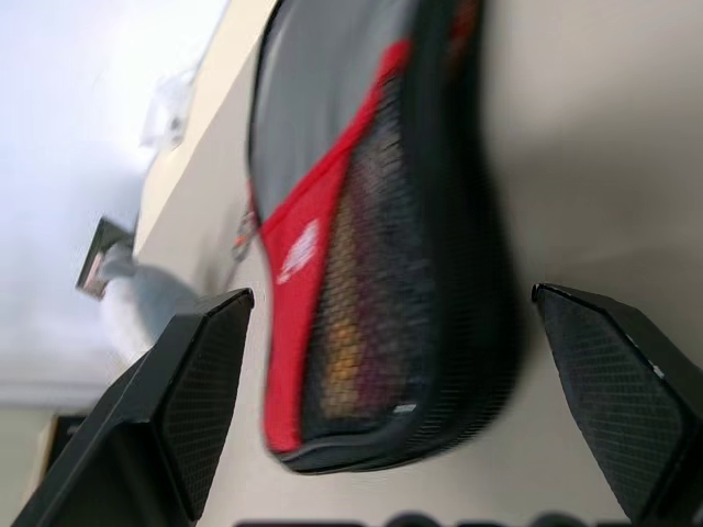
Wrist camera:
Does the spot at 590,304 fall at a range of less than 4 inches from the camera?
(A) Yes
(B) No
-> (A)
depth from camera for the spot at 605,402
(A) 1.0 inches
(B) 3.0 inches
(C) 0.6 inches
(D) 1.7 inches
-> (B)
What is the true 3D distance from the spot at 332,246 to the spot at 586,406?
(A) 3.5 inches
(B) 1.8 inches
(C) 0.9 inches
-> (A)
In terms of depth, which comes first from the camera: the spot at 554,264 or the spot at 137,344?
(A) the spot at 554,264
(B) the spot at 137,344
-> (A)
Range to the spot at 586,406?
(A) 3.3 inches
(B) 2.1 inches
-> (A)
What's the camera's distance to the spot at 332,246?
(A) 5.8 inches
(B) 2.9 inches
(C) 11.9 inches
(D) 1.4 inches
-> (A)
In this picture, how far from the camera is the spot at 623,471?
(A) 1.5 inches
(B) 2.8 inches
-> (B)
